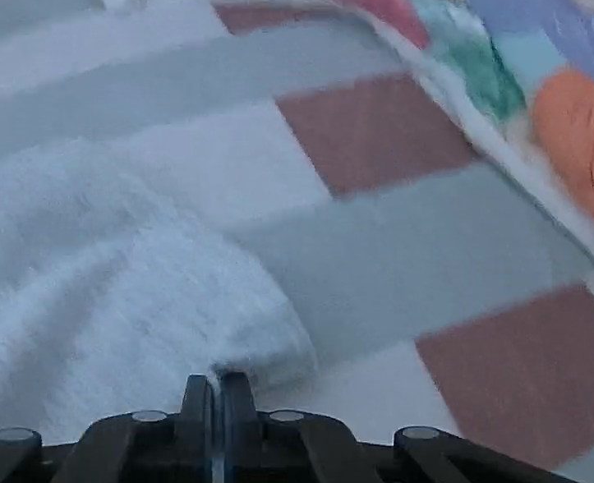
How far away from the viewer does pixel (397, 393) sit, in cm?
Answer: About 17.8 cm
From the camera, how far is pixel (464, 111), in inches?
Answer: About 9.9 in
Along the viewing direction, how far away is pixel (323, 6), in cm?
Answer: About 31.6 cm
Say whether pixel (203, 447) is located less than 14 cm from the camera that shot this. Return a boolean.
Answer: True
